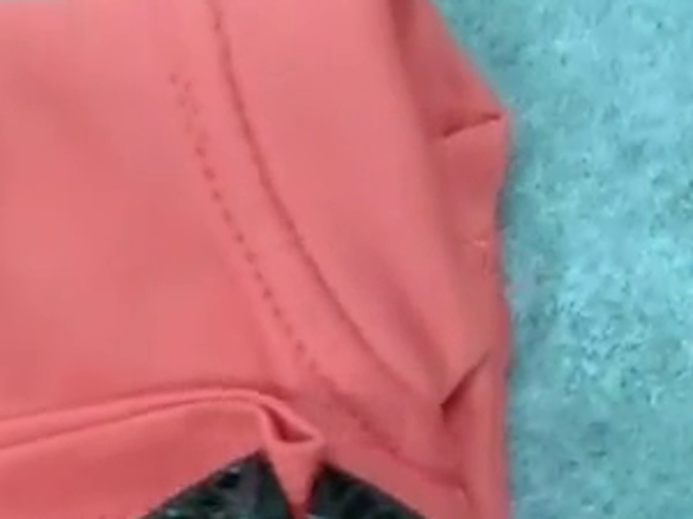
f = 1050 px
- Camera-to-spot at (47, 460) range, in millimetres? A rough figure will do. Answer in a sentence.
- The z-distance from the camera to the spot at (47, 460) is 137 millimetres.
- is the spot at (155, 425) further away than 62 millimetres from cam
(yes/no)
- Yes.
- What is the distance between the camera and the spot at (590, 328), in millimetres? A rough figure will do. Answer in a sentence.
- The spot at (590, 328) has a depth from the camera of 153 millimetres.
- What is the distance between the spot at (155, 425) and the spot at (109, 199), measured point to point, in millimetres? A rough figure will do. Answer in a sentence.
- A straight line from the spot at (155, 425) to the spot at (109, 199) would be 30 millimetres long.
